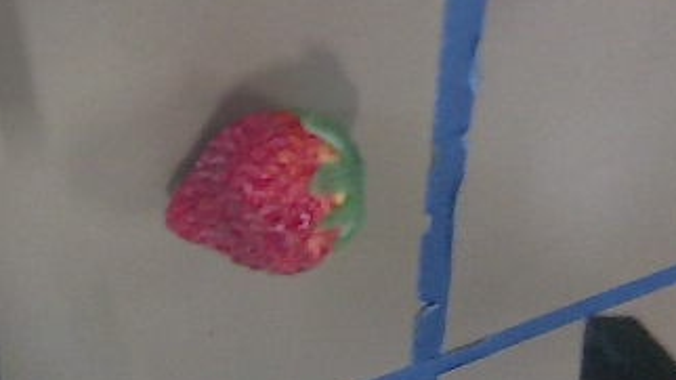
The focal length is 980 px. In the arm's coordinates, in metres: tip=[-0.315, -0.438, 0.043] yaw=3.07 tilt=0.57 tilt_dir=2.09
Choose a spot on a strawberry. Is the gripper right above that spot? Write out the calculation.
Strawberry: at (271, 192)
Going straight down, the gripper lands at: (230, 228)
Error right in the image ~ 0.007 m
Error up in the image ~ 0.008 m
Image right, in the arm's axes = (cos(yaw), sin(yaw)) = (cos(3.07), sin(3.07)) = (-0.997, 0.072)
Image up, in the arm's axes = (-sin(yaw), cos(yaw)) = (-0.072, -0.997)
Move = error right * image right + error up * image up = 0.007 * (-0.997, 0.072) + 0.008 * (-0.072, -0.997) = (-0.008, -0.007) m
Goal = tip + move = (-0.315, -0.438) + (-0.008, -0.007) = (-0.323, -0.445) m
Distance to move = sqrt((-0.008)**2 + (-0.007)**2) = 0.011 m
Lined up (within 0.02 m)? 0.011 < 0.02, so yes
